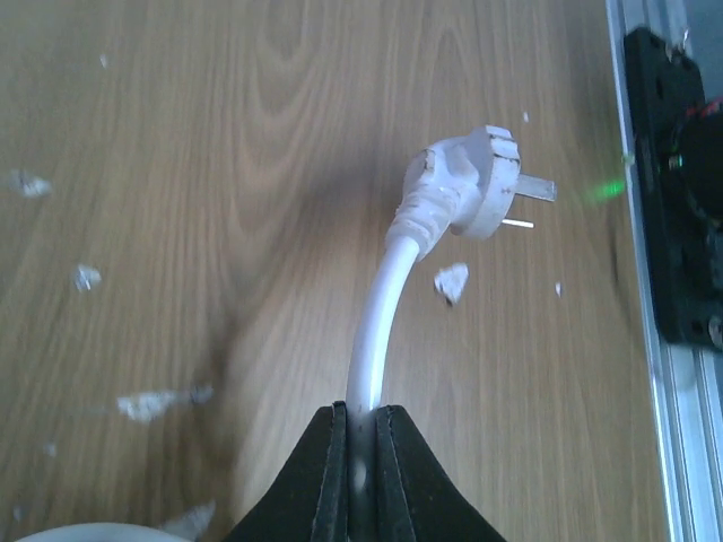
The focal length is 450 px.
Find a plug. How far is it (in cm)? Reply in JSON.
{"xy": [463, 181], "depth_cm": 12.0}
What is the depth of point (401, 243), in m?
0.109
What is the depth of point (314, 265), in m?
0.145
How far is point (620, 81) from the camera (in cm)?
26.8
